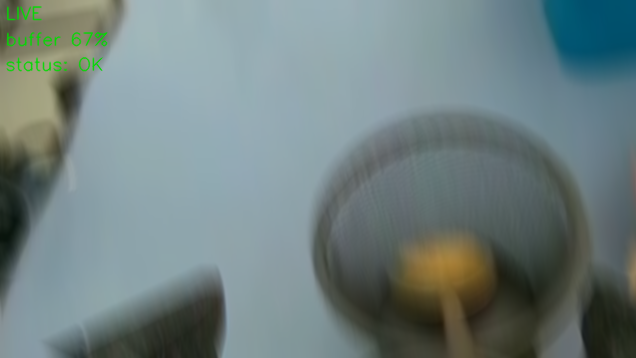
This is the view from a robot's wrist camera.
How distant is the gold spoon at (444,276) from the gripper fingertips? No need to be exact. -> 5 inches.
